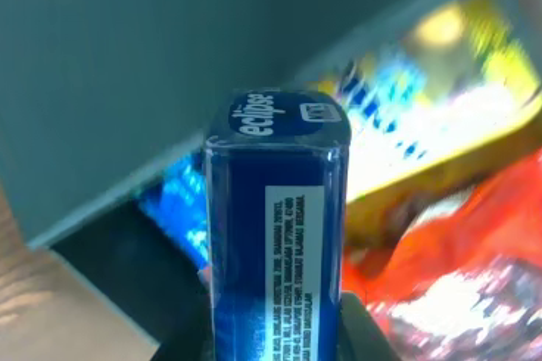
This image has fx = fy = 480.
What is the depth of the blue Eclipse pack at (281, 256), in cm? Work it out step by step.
Physical size: about 1.8 cm
Edge pixels: (211, 256), (340, 256)
Size in pixels = 340 - 211 = 129 px
Distance = focal length * physical size / size in pixels = 480 * 1.8 / 129 = 6.7 cm
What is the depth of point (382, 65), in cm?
14.9
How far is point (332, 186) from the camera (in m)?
0.064
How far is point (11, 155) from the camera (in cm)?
19.7
